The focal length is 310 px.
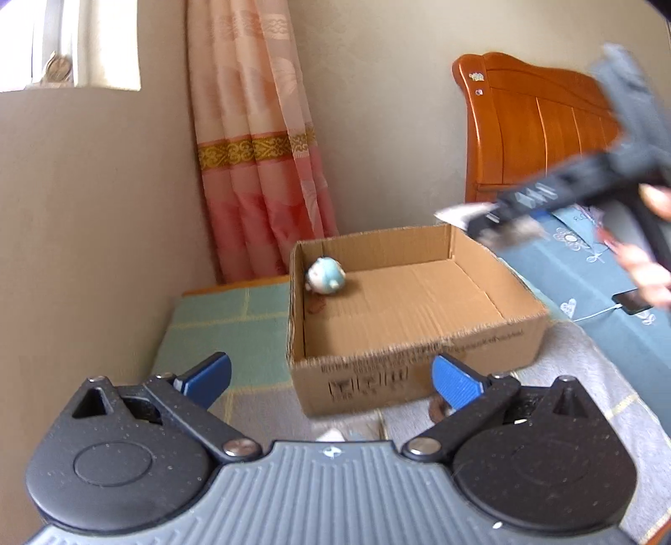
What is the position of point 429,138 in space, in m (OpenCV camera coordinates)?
(0.392, -0.576, 1.117)

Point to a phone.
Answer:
[633, 302]

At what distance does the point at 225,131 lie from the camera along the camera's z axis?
2.155ft

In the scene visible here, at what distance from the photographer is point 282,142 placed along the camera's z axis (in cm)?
71.0

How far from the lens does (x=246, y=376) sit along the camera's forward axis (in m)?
0.331

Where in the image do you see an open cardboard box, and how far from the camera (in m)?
(420, 348), 0.245 m

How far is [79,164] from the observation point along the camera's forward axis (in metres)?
0.242

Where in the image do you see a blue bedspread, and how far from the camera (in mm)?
(587, 285), 593 mm

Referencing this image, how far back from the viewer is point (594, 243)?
737mm

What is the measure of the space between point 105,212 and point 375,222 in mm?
1074

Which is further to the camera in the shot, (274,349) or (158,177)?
(158,177)

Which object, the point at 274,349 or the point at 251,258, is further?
the point at 251,258

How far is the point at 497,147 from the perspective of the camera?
987 mm

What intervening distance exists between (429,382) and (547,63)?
5.324 feet

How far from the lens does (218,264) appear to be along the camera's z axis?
0.814 m

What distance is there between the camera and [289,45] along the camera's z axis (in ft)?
2.084

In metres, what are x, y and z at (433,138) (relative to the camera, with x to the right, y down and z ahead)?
(0.407, -0.576, 1.119)

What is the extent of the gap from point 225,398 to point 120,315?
16.6 centimetres

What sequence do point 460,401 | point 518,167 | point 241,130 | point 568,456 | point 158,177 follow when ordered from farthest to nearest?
point 518,167
point 241,130
point 158,177
point 460,401
point 568,456

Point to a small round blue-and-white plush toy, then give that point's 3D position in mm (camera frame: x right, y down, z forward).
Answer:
(326,277), at (-7, -6, 412)

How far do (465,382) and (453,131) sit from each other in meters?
1.282

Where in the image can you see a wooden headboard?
[537, 126]
